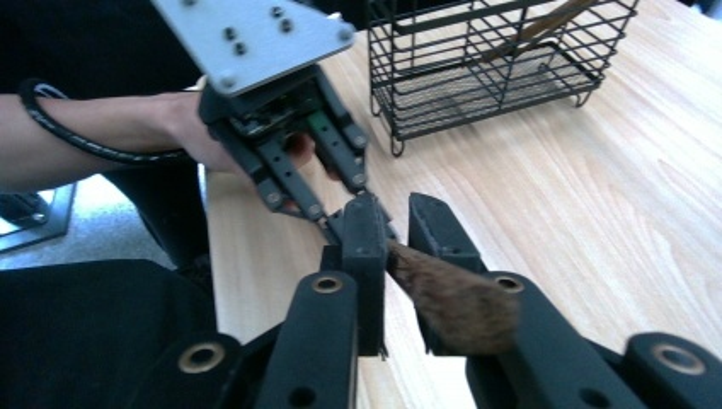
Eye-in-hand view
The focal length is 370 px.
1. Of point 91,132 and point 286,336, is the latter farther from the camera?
No.
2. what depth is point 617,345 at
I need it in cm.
23.4 centimeters.
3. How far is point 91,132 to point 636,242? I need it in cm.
42.1 centimeters.
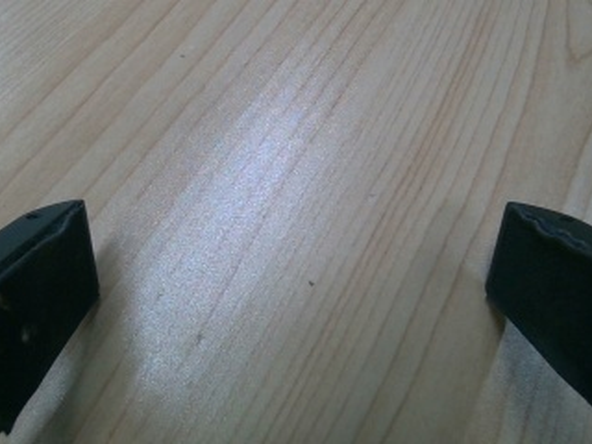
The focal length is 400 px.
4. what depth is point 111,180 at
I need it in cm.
10.2 centimeters.
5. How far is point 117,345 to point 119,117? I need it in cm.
6.2 centimeters.
